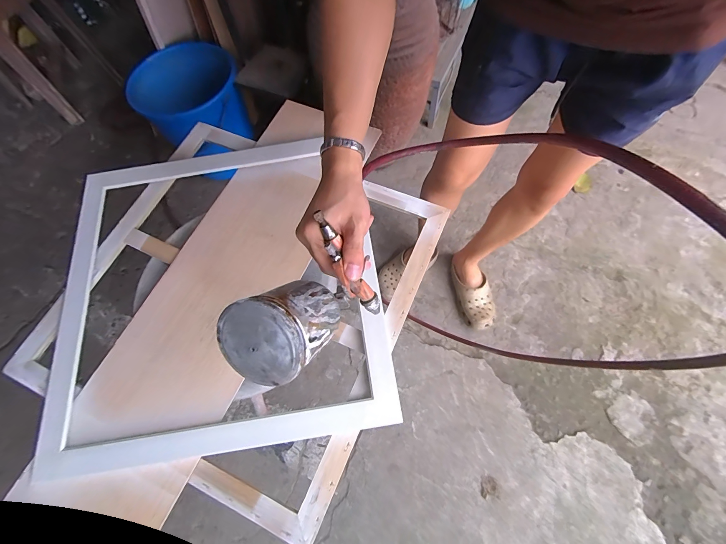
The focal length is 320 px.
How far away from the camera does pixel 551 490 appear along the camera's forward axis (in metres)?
0.833

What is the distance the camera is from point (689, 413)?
0.901m

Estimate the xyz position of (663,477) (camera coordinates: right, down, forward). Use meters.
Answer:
(0.792, 0.542, 0.831)

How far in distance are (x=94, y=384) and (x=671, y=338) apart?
57.92 inches

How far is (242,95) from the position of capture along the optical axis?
4.127 ft

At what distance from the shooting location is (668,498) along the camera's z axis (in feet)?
2.657

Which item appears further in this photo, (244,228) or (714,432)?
(714,432)

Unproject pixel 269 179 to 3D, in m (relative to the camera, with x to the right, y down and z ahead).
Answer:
(-0.197, -0.195, 0.663)

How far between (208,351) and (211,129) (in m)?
0.511

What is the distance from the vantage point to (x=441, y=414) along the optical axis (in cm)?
93.9

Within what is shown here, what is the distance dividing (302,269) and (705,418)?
3.925 ft

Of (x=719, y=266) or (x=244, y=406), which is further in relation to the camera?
(x=719, y=266)

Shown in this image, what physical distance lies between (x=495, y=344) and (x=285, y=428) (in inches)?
28.48

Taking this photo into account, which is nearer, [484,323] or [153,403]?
[153,403]

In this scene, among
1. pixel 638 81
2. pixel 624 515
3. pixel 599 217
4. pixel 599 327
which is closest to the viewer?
pixel 638 81

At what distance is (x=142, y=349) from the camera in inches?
21.56

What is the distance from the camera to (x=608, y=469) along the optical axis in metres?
0.852

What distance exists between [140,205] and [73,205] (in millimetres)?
937

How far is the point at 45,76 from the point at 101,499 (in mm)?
1682

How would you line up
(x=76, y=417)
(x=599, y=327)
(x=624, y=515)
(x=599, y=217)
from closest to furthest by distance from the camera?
(x=76, y=417)
(x=624, y=515)
(x=599, y=327)
(x=599, y=217)

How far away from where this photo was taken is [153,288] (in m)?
0.584

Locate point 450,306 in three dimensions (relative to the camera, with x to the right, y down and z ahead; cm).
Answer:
(29.1, 11.5, 104.4)

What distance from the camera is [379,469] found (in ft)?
2.922
